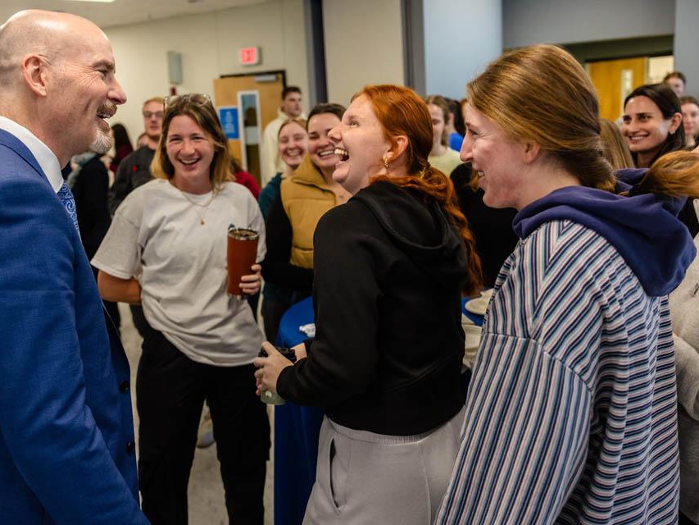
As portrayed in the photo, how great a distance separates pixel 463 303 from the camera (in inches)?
89.0

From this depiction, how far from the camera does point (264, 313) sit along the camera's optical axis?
2917mm

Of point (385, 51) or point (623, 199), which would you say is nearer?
point (623, 199)

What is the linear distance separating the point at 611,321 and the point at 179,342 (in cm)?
143

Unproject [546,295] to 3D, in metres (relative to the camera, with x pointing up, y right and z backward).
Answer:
(-0.05, 0.29, -0.85)

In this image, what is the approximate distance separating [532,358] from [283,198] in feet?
6.09

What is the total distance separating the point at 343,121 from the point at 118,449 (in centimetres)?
91

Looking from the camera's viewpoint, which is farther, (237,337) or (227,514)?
(227,514)

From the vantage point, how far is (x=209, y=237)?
6.46 ft

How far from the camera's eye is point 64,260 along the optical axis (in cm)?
96

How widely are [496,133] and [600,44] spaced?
9.64 metres

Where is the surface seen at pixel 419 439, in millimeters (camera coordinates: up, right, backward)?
(-398, 159, -1312)

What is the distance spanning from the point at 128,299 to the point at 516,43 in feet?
27.2

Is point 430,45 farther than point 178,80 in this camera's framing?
No

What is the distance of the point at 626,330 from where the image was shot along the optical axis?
877mm

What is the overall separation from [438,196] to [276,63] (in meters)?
7.30

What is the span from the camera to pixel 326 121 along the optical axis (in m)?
2.64

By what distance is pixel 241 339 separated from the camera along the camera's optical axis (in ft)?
6.54

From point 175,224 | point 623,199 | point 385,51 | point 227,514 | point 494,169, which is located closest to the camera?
point 623,199

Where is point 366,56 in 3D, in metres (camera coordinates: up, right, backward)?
(2.17, 0.18, -6.15)

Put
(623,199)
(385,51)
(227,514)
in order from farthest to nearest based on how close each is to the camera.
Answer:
(385,51)
(227,514)
(623,199)

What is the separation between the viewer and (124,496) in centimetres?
104

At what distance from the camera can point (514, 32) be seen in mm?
8854
